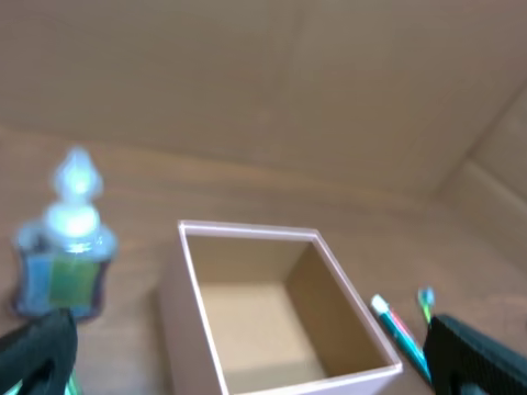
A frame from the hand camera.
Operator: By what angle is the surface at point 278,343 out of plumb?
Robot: 90°
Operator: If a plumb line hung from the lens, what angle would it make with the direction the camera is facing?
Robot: 59°
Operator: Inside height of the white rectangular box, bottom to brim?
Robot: 0.102 m
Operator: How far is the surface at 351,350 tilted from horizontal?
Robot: 89°
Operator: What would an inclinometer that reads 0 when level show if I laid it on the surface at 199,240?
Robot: 88°
